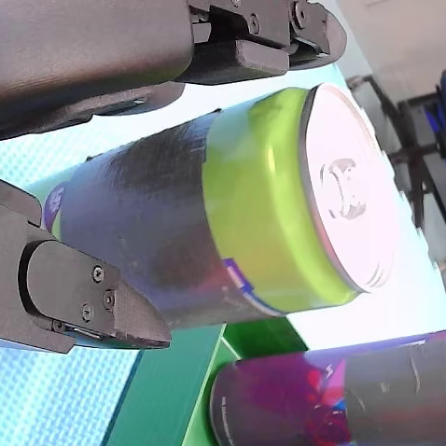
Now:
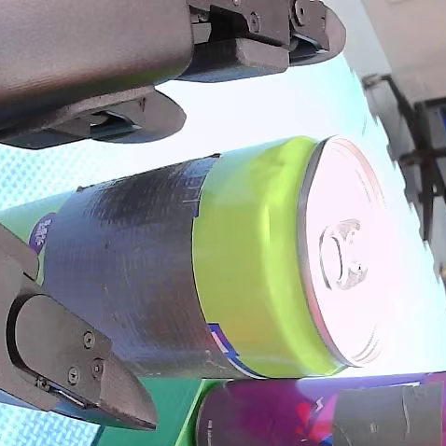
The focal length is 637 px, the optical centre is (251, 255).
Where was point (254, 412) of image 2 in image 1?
[265, 386]
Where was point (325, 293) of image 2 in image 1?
[330, 221]
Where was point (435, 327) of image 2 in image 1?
[434, 313]
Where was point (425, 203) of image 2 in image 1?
[415, 201]
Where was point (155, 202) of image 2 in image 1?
[164, 156]
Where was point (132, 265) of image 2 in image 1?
[146, 214]
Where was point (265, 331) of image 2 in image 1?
[277, 260]
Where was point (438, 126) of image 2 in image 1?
[422, 123]
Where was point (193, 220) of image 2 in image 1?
[202, 166]
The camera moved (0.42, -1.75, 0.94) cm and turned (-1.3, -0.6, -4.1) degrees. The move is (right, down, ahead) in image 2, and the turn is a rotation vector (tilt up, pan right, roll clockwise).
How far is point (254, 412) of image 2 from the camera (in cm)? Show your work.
Same point in image 1: (265, 386)
Lens distortion: too large to triangulate
Depth by eye: about 29.1 cm
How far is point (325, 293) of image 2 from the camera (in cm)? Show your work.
Same point in image 1: (330, 221)
Lens distortion: small
Corrected for the turn = (330, 221) rotated by (1.3, 0.6, 4.1) degrees = (340, 212)
Disparity in y = 212 - 293 = -81 px
Pixels from centre = 212 - 255 = -43 px
Depth = (focal length * move down - pixels from centre * move ahead) / disparity = (637 * (-1.75) - (-43) * 0.94) / (-81) = (-1114.75 - (-40.42)) / (-81) = -1074.33 / (-81) = 13.3 cm
